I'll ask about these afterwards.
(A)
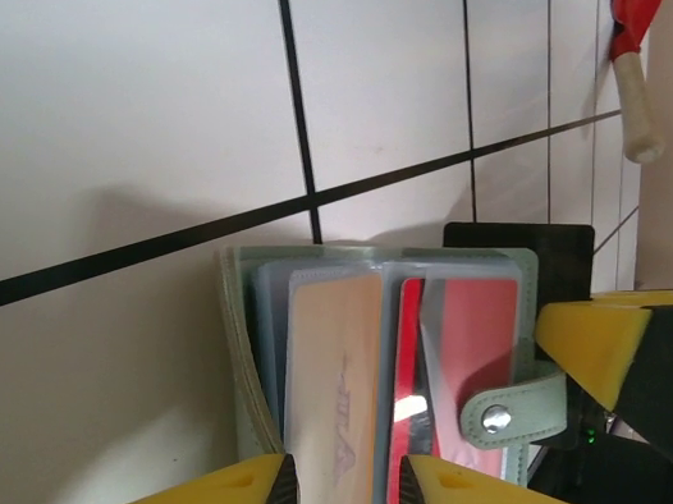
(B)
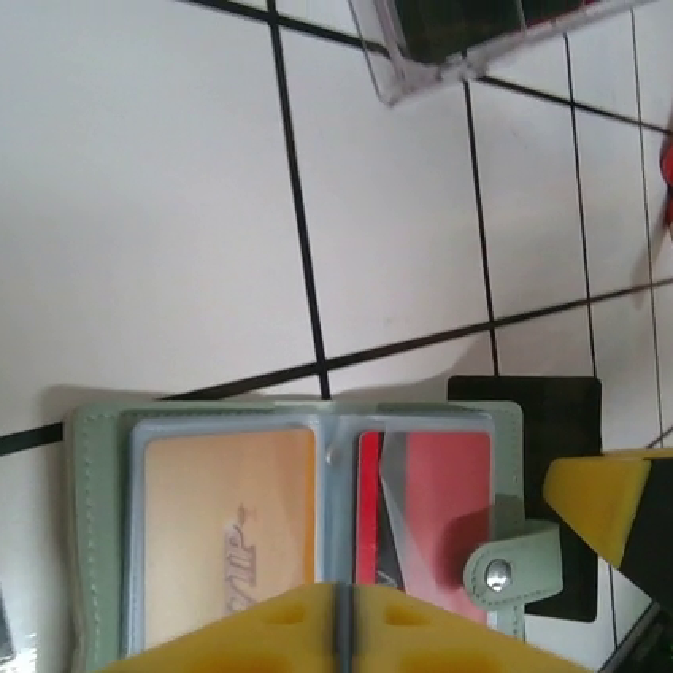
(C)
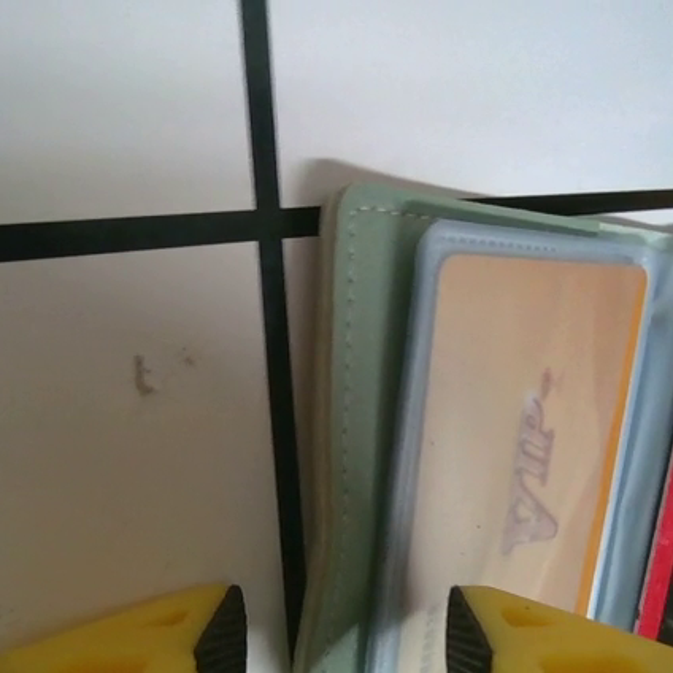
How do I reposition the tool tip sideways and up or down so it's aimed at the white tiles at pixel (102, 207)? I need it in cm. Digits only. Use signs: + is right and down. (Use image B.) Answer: [-5, -5]
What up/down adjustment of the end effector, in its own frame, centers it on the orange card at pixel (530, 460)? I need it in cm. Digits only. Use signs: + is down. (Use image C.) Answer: -1
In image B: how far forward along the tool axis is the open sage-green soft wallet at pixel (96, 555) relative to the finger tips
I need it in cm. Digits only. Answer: 4
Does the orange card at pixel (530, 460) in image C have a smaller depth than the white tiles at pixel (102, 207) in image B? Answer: Yes
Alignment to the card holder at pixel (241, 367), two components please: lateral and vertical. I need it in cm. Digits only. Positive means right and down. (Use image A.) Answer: [-2, -1]
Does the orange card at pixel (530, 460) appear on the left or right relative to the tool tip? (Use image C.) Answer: right
